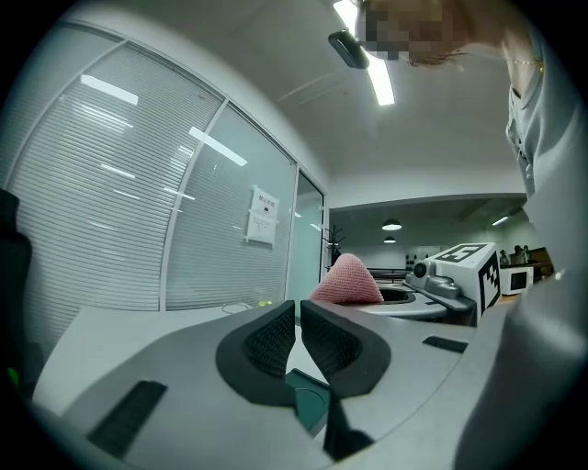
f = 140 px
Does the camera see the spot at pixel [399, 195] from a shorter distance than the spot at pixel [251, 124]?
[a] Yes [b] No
b
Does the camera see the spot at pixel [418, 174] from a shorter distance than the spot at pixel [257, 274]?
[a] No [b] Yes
a
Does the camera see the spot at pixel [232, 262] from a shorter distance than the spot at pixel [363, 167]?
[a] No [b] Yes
b
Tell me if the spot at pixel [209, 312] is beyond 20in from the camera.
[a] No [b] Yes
b
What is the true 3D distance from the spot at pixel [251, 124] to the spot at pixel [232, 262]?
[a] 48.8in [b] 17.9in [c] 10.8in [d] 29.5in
a
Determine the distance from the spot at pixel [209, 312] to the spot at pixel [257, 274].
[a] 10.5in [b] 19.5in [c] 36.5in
b
